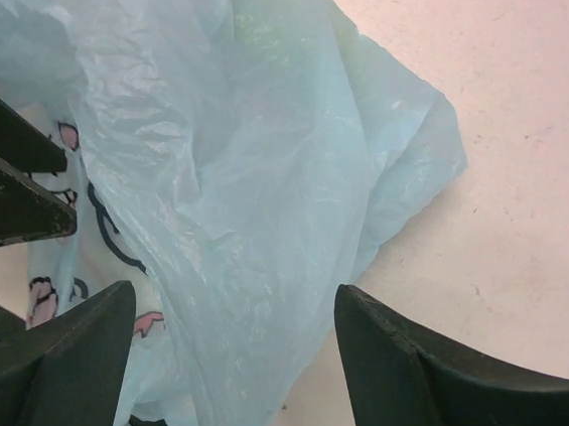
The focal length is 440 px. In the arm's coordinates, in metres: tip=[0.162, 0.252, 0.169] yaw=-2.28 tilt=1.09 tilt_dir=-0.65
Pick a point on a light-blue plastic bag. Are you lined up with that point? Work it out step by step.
Light-blue plastic bag: at (325, 153)
Spot straight below the gripper: (265, 312)
Offset right in the image ≈ 0.041 m
Offset up in the image ≈ 0.085 m
Image right, in the arm's axes = (cos(yaw), sin(yaw)) = (cos(-2.28), sin(-2.28)) = (-0.651, -0.759)
Image up, in the arm's axes = (-sin(yaw), cos(yaw)) = (0.759, -0.651)
Move = offset right × image right + offset up × image up = 0.041 × (-0.651, -0.759) + 0.085 × (0.759, -0.651) = (0.038, -0.086) m
Goal = tip + move = (0.162, 0.252) + (0.038, -0.086) = (0.200, 0.166) m
Length of the move = √(0.038² + (-0.086)²) = 0.094 m
Lined up (within 0.02 m)? 0.094 ≥ 0.02, so no
